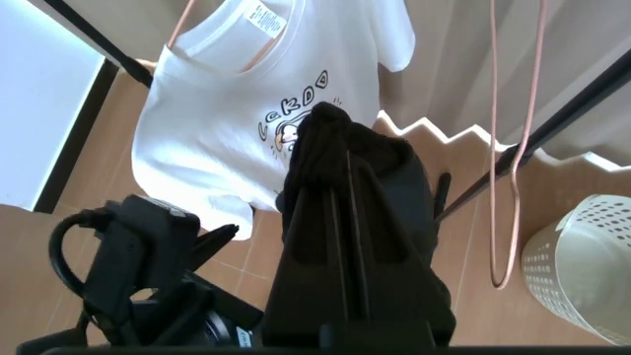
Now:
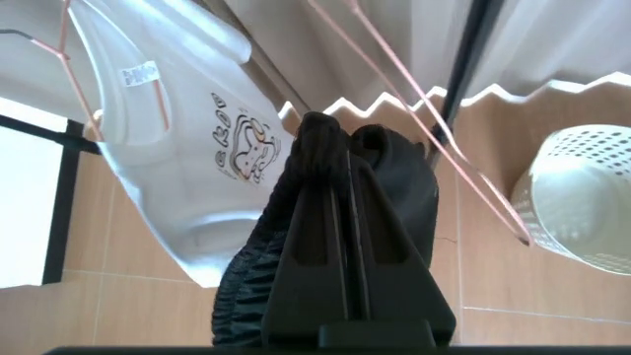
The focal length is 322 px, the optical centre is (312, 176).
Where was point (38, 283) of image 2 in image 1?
[30, 209]
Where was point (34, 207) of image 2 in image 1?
[48, 133]
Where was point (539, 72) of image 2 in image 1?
[585, 141]
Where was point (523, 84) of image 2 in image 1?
[563, 148]
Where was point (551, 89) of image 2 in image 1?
[586, 160]
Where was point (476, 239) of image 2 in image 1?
[479, 281]
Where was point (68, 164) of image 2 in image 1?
[93, 101]
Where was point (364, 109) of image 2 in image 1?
[401, 128]
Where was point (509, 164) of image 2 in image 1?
[528, 217]
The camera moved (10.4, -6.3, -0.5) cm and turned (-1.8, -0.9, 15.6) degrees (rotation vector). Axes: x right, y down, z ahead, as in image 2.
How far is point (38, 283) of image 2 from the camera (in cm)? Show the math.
In image 1: (30, 209)
Lens distortion: small
Corrected for the turn = (30, 209) rotated by (1.8, 0.9, -15.6) degrees = (58, 271)
Disparity in x = 58 − 38 = 20 px
Pixels from centre = 58 − 312 = -254 px
Depth = (focal length × move right − pixels from centre × move ahead) / disparity = (322 × 10.4 − (-254) × (-0.5)) / 20 = (3348.8 − 127) / 20 = 3221.8 / 20 = 161.1 cm
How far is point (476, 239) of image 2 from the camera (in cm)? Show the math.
In image 1: (479, 281)
Lens distortion: small
Corrected for the turn = (479, 281) rotated by (1.8, 0.9, -15.6) degrees = (505, 222)
Disparity in x = 505 − 476 = 29 px
Pixels from centre = 505 − 312 = 193 px
Depth = (focal length × move right − pixels from centre × move ahead) / disparity = (322 × 10.4 − 193 × (-0.5)) / 29 = (3348.8 − (-96.5)) / 29 = 3445.3 / 29 = 118.8 cm
